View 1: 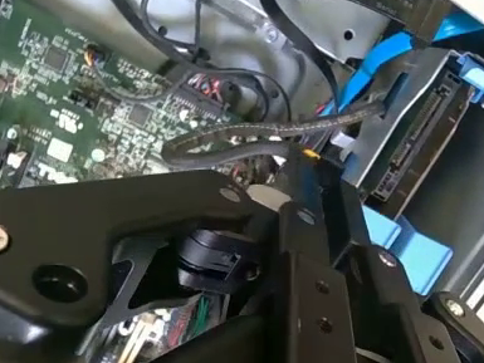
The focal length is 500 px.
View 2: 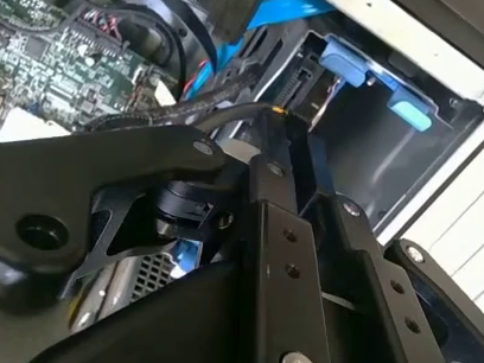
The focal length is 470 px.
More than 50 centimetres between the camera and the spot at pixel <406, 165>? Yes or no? no
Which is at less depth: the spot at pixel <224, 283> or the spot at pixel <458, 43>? spot at pixel <224, 283>
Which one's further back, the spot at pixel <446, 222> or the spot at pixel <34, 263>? spot at pixel <446, 222>
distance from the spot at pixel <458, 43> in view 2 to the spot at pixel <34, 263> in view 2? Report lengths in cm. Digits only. 13.4
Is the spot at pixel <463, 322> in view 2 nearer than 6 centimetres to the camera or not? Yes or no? no
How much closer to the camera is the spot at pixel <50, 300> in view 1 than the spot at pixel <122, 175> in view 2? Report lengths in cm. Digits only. 2.3
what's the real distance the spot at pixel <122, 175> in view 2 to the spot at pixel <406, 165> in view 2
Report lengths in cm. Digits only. 13.7
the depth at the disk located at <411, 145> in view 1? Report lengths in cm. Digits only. 20.7
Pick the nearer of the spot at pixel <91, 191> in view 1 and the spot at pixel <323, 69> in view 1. spot at pixel <91, 191> in view 1
